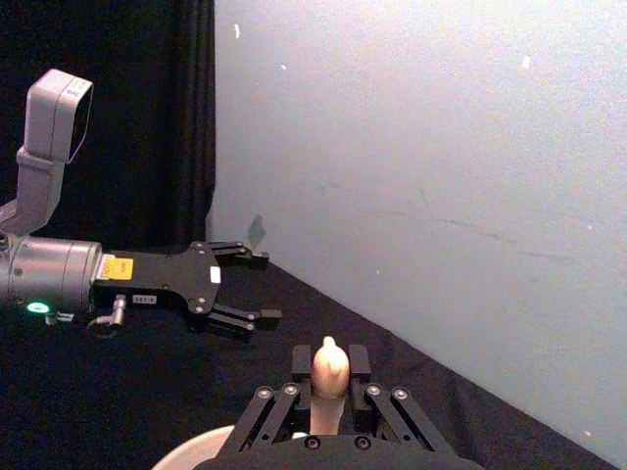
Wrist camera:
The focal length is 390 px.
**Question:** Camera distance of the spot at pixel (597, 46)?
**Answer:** 344 millimetres.

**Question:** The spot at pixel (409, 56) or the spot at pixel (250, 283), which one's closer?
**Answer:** The spot at pixel (409, 56).

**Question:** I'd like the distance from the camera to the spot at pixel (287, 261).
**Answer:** 739 millimetres.

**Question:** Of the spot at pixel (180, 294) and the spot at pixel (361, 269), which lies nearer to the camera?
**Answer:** The spot at pixel (180, 294).

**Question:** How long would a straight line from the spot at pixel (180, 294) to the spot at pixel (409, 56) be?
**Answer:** 407 millimetres.

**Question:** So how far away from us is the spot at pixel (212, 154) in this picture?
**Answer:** 920 millimetres.

